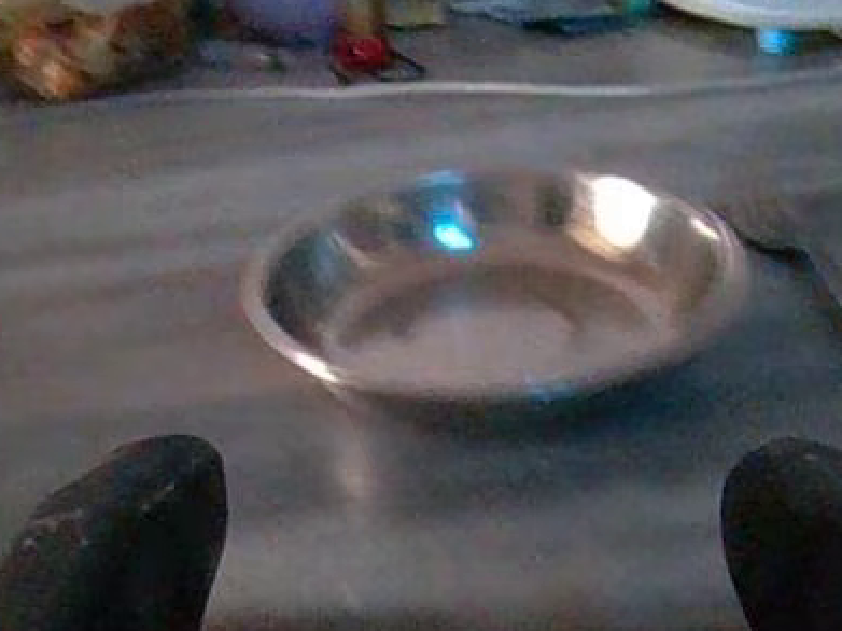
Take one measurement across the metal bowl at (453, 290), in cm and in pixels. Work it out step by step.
Physical size ≈ 14.8 cm
Opposite edges: (244, 290), (746, 290)
Apparent size = 746 - 244 = 502 px
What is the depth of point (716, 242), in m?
0.27
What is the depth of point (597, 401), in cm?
24.5
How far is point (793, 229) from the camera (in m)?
0.30
